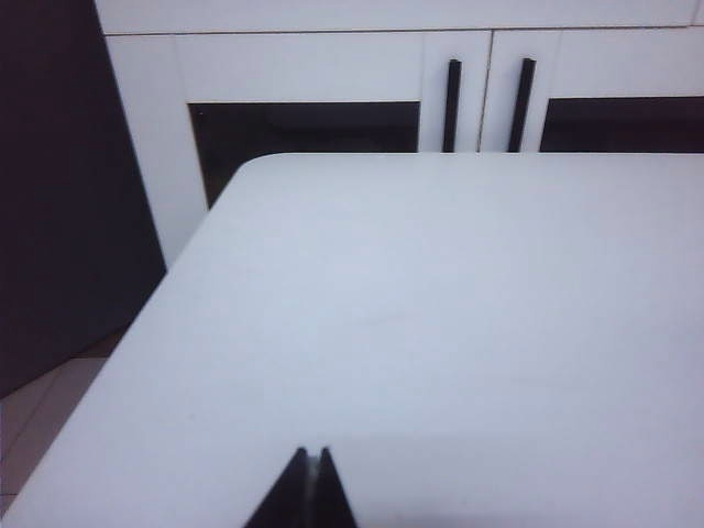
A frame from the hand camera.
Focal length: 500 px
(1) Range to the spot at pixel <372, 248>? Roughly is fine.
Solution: The spot at pixel <372, 248> sits about 38cm away.
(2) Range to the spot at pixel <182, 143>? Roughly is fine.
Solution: The spot at pixel <182, 143> sits about 59cm away.
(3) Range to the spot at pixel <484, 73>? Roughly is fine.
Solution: The spot at pixel <484, 73> sits about 54cm away.
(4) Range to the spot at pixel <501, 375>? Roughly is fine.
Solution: The spot at pixel <501, 375> sits about 26cm away.
